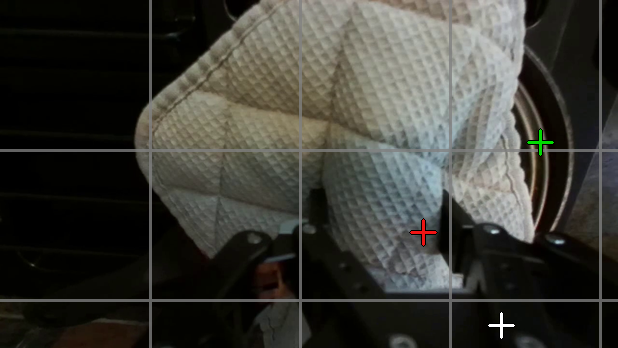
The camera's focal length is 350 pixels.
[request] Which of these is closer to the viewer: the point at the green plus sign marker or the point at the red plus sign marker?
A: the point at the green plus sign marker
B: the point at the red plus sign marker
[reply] B
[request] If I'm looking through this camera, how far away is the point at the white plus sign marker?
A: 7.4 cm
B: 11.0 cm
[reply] A
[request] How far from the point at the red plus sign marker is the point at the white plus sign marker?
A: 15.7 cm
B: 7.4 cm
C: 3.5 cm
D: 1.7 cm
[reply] B
